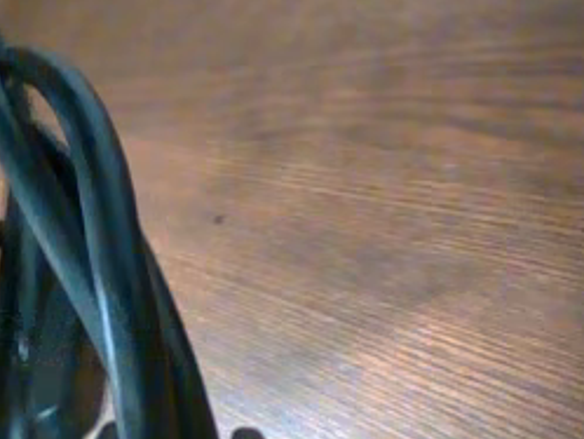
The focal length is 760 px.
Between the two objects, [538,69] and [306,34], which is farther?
[306,34]

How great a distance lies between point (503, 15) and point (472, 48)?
0.014 metres

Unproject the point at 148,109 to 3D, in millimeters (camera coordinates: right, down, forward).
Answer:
(-80, -61, 416)

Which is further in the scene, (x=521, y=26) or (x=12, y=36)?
(x=12, y=36)

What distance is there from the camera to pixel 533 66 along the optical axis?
25.1cm

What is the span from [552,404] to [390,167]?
0.100m

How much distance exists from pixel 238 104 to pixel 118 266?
0.271 meters

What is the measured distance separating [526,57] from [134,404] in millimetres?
207

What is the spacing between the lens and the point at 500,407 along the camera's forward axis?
0.222m

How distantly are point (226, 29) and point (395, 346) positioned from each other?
205 millimetres

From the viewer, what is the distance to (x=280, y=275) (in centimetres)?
30.0

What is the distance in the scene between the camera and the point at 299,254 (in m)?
0.296

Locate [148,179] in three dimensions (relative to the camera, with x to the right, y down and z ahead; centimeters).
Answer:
(-7.5, -2.1, 39.1)

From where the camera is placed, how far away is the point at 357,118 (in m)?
0.299

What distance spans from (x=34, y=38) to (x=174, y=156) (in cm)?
27.3

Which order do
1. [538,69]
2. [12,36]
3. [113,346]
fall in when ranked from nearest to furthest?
[113,346]
[538,69]
[12,36]

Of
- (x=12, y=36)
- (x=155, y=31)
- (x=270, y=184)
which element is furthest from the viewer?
(x=12, y=36)

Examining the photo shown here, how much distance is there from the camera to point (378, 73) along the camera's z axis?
0.299 meters

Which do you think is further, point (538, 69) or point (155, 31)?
point (155, 31)

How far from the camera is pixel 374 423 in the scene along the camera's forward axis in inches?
9.77

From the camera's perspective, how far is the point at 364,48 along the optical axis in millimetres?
310

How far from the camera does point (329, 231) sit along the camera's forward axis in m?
0.290

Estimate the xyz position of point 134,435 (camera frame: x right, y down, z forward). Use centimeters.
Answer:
(-1.7, 2.3, 8.1)
